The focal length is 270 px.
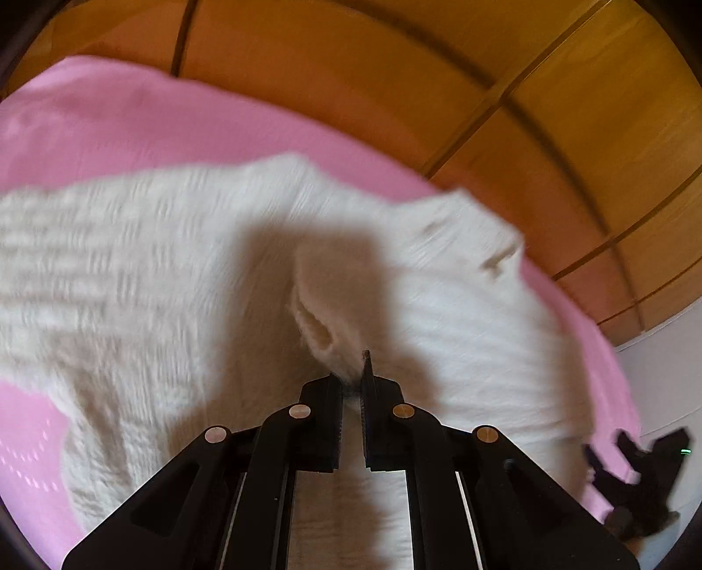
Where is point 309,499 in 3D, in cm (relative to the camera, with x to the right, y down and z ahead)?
(-2.0, 10.1, 10.3)

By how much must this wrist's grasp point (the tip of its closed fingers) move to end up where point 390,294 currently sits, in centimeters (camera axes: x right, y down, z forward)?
(2.6, -3.3, 4.1)

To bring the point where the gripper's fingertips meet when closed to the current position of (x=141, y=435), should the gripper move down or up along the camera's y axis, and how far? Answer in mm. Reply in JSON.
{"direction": "down", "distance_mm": 28}

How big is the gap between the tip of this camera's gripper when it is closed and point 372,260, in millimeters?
73

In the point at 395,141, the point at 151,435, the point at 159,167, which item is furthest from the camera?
the point at 395,141

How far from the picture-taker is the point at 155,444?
0.081 metres

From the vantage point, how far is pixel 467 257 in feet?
0.727

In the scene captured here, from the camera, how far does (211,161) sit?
0.559 ft

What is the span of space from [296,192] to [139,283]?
0.364ft

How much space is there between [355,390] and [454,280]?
138 mm

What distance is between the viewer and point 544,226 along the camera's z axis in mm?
354

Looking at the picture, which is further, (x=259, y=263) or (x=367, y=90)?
(x=367, y=90)

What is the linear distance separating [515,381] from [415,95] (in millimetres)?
317

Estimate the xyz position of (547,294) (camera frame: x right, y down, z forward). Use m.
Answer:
(0.348, 0.004, 0.384)

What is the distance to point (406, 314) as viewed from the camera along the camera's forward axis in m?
0.171

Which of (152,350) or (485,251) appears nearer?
(152,350)

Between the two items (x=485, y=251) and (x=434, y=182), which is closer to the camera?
(x=485, y=251)

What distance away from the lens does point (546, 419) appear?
0.201m

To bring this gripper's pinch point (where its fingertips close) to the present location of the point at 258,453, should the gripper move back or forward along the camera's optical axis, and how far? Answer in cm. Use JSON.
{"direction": "back", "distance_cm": 7.3}

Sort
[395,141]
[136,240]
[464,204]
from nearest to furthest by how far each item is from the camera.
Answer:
[136,240] < [464,204] < [395,141]

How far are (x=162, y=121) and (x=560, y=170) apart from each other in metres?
0.478

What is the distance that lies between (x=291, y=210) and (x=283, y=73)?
221 mm

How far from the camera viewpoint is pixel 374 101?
0.846ft

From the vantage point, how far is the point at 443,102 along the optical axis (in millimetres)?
244

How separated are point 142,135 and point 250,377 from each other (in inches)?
8.49

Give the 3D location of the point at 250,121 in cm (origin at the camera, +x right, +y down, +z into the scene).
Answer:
(-9.9, -17.1, 21.7)

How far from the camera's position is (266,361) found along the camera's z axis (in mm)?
121
